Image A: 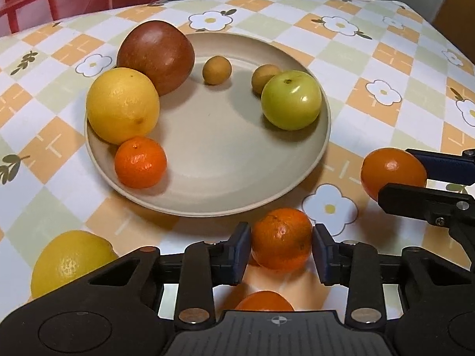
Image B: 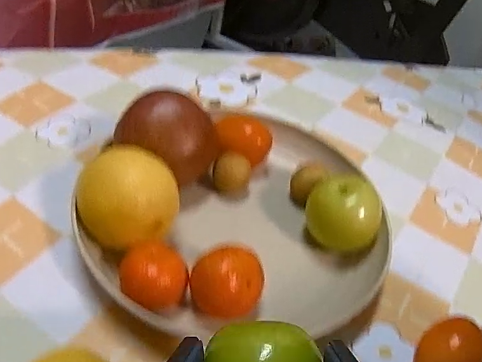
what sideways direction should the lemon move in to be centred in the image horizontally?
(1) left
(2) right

2

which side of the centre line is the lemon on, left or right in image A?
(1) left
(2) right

1

